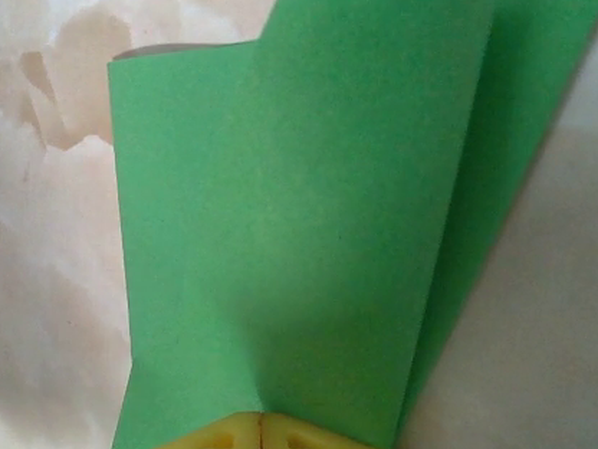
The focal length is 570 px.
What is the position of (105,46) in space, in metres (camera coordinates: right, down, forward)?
(-0.036, -0.033, 0.103)

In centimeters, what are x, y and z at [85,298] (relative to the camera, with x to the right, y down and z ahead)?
(-4.7, 1.6, 12.1)

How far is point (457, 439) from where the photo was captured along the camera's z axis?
2.91 inches

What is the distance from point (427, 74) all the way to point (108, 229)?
0.073 meters

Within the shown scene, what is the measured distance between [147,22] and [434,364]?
2.82 inches

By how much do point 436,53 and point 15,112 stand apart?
4.04 inches

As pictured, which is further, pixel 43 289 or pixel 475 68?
pixel 43 289

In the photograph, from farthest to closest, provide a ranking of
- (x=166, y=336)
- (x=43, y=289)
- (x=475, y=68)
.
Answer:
(x=43, y=289) → (x=166, y=336) → (x=475, y=68)

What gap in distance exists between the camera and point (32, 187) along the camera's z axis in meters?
0.128

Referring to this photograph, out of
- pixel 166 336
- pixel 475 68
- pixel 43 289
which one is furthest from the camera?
pixel 43 289

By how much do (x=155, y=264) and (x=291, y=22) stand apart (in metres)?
0.051

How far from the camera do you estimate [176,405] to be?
0.344 feet

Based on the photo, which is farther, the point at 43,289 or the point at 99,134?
the point at 43,289

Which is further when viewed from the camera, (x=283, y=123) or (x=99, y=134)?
(x=99, y=134)

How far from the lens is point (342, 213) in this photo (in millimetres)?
74

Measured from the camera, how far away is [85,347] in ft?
0.409

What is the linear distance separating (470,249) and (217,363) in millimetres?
48

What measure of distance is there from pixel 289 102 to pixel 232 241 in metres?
0.024

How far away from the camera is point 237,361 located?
0.298ft

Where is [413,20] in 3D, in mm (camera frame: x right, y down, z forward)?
(13, -23, 64)

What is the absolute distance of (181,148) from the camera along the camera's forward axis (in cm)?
9.3

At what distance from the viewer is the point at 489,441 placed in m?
0.071

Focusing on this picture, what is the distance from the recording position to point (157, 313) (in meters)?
0.105
